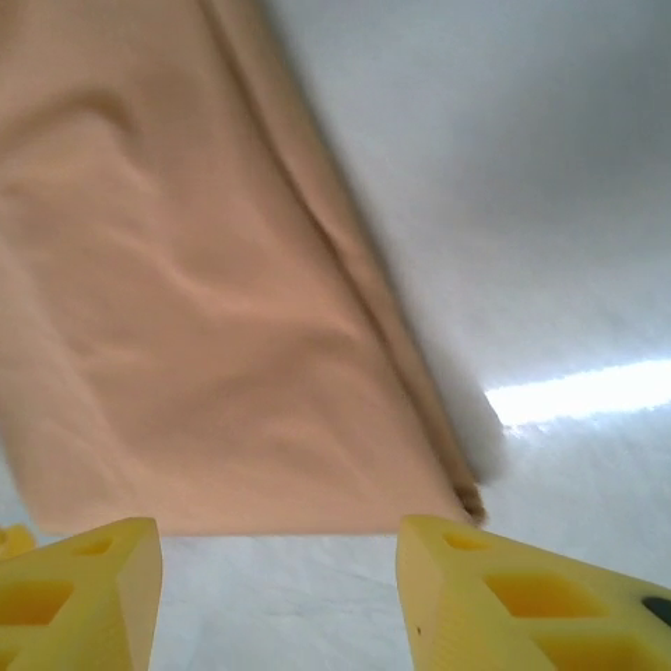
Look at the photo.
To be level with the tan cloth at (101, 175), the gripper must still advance 10 cm.
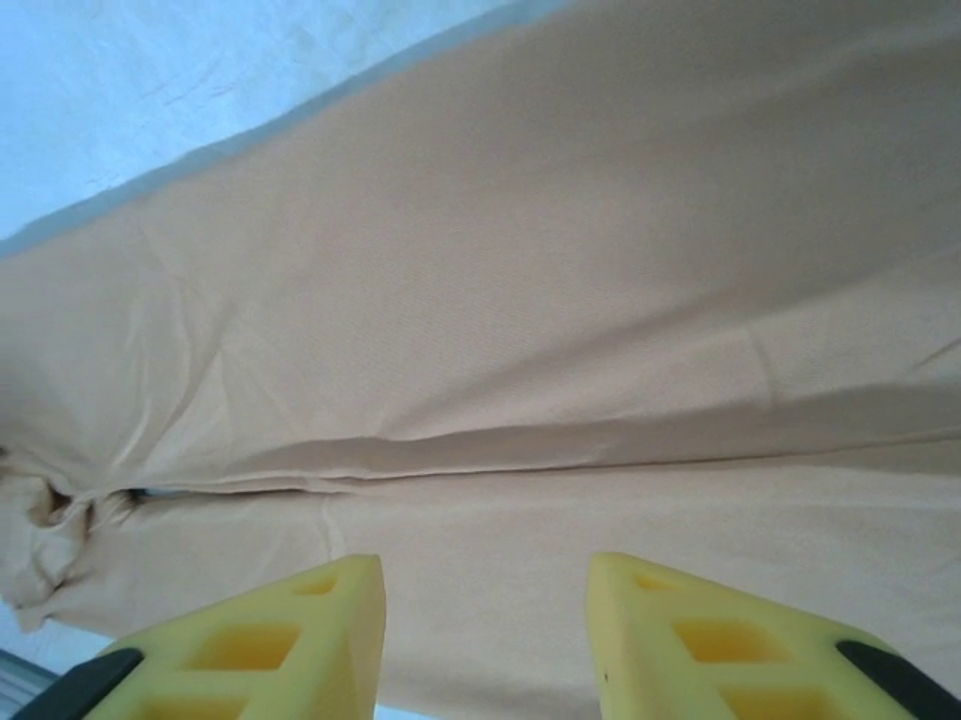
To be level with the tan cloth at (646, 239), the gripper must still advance 6 cm.
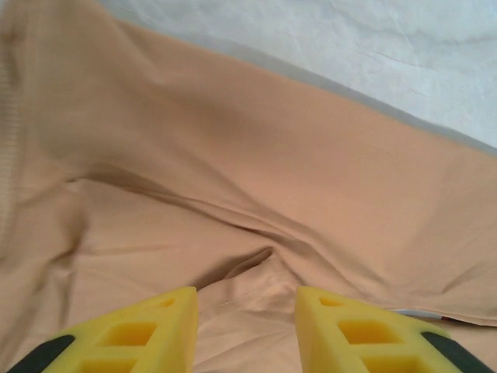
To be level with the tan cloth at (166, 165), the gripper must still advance 8 cm.
